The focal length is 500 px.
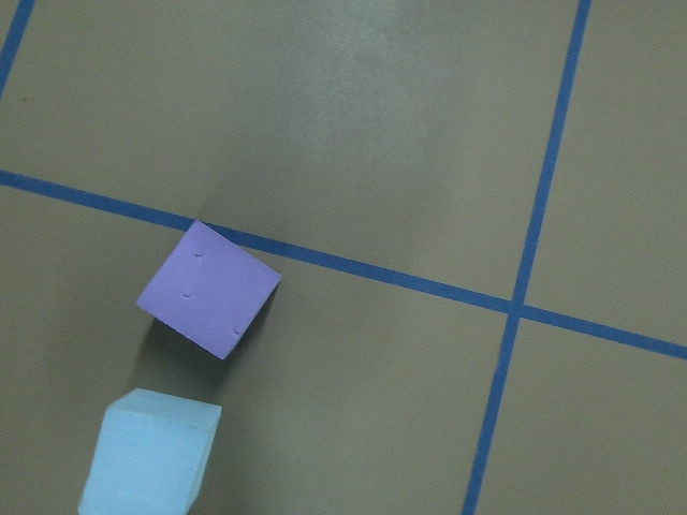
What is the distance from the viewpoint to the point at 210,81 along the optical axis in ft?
1.188

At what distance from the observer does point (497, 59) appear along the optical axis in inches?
15.32

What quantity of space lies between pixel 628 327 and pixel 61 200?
43.1cm

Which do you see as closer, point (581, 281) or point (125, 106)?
point (125, 106)

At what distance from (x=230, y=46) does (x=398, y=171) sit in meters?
0.155

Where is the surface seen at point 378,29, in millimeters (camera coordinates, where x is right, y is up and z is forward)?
(27, 174, 380)

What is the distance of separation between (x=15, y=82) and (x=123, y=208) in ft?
0.383

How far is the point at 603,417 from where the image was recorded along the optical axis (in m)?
0.378

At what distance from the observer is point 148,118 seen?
1.165 feet

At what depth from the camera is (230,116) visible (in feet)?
1.188

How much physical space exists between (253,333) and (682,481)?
0.349 meters

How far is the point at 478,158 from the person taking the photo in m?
0.381

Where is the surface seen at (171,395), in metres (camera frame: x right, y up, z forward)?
(-0.120, -0.097, 0.343)

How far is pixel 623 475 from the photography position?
1.234 ft

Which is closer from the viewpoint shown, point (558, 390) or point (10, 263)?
point (10, 263)

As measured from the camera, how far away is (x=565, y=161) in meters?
0.389

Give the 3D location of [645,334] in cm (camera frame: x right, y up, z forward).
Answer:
(23.6, -6.1, 38.6)

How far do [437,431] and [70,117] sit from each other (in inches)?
13.64

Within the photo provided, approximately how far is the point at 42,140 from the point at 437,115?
286 millimetres

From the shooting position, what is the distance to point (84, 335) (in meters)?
0.340

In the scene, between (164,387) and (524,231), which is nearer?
(164,387)
